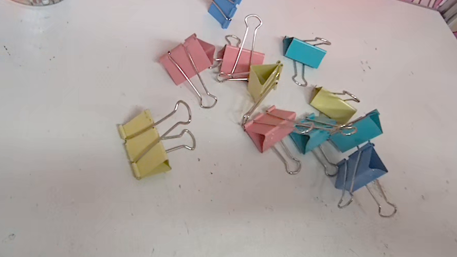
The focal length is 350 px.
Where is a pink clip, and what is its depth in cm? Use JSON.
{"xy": [271, 125], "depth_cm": 36.5}
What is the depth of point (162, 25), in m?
0.408
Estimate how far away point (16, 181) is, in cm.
26.5
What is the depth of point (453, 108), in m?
0.552
